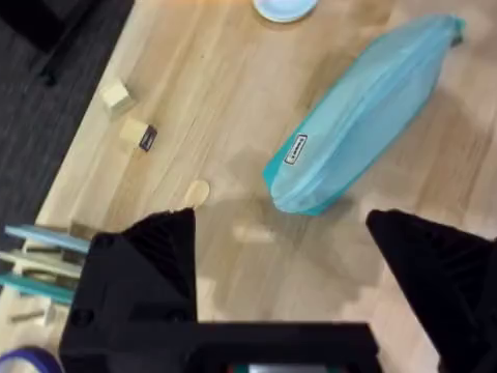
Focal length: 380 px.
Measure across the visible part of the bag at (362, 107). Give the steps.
True size ≈ 7.9 cm
Edges: (335, 84), (395, 136)
Size in the image = √((395 − 335)² + (136 − 84)²) = 79 px
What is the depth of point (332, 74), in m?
0.433
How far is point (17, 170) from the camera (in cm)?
153.3
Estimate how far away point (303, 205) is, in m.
0.365
